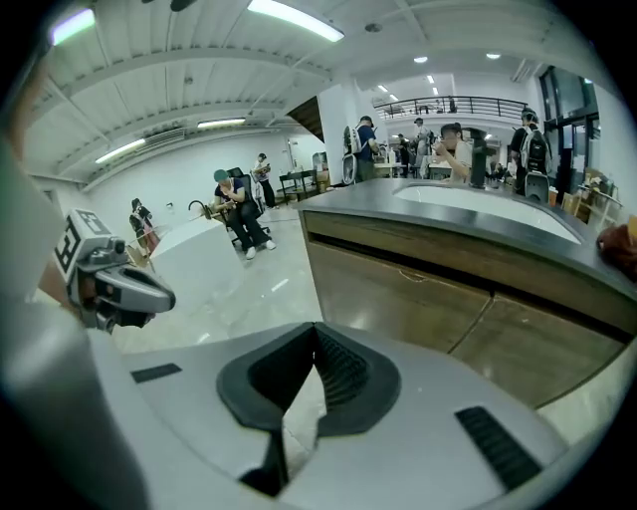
the cabinet door at pixel (398, 290) / the surface at (437, 231) distance: 0.131m
the surface at (308, 127) behind the surface at (437, 231) (depth): 4.023m
the cabinet door at pixel (398, 290) camera range: 0.250m
depth of the surface at (202, 137): 2.939m
